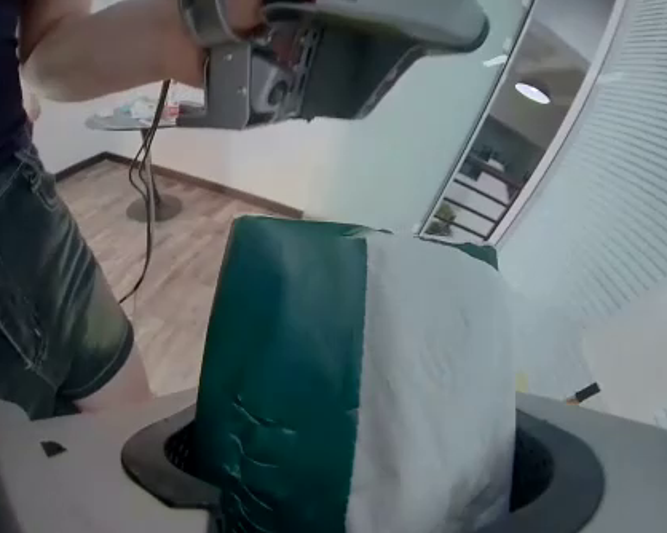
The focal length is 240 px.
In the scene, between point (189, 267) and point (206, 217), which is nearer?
point (189, 267)

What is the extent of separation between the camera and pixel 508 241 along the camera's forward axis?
726 millimetres

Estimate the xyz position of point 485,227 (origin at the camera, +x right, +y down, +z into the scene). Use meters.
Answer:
(1.392, -0.360, 1.949)

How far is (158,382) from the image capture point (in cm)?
75.8

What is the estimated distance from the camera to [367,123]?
133.3 centimetres

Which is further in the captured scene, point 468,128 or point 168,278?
point 468,128

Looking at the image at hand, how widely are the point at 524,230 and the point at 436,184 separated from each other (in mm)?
995

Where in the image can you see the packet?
[350,415]

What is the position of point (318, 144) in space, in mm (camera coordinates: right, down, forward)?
(-104, -780, 1445)

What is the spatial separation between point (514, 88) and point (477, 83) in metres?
0.519

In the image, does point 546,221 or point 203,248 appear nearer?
point 546,221

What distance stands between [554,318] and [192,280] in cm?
142.1

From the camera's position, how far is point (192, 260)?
1.204 m

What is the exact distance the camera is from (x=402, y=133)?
53.08 inches

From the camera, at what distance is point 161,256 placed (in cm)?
115.2

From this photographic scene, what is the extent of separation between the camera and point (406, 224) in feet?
5.789

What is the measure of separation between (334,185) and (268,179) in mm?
464

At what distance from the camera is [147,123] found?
87.2cm
